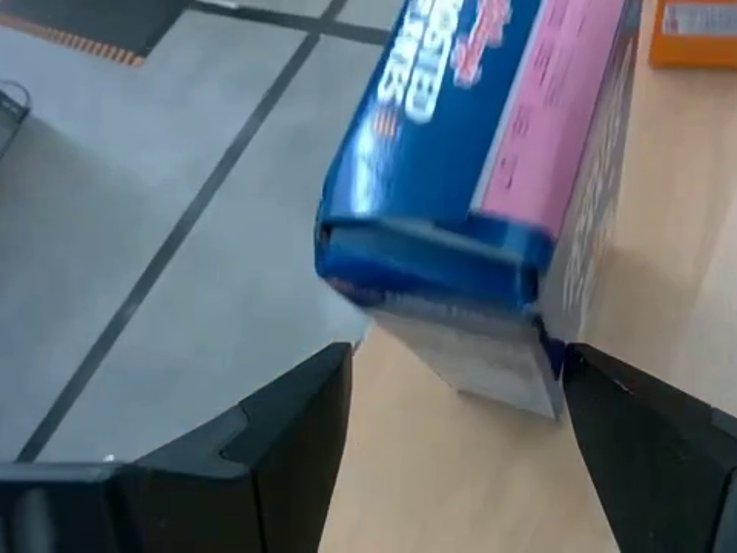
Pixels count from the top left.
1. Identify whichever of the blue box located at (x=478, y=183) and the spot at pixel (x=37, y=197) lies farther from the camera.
spot at pixel (x=37, y=197)
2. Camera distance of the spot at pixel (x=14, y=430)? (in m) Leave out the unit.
1.655
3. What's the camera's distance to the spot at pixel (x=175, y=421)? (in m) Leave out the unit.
1.444
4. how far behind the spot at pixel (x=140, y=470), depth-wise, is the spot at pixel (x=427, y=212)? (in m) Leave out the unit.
0.030
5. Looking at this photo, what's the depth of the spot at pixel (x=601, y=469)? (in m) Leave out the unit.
0.085
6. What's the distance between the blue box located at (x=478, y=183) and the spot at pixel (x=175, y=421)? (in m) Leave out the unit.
1.539
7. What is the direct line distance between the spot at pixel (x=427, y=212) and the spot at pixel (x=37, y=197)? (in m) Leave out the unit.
2.438
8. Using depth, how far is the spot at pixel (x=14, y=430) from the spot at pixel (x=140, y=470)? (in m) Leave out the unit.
1.997
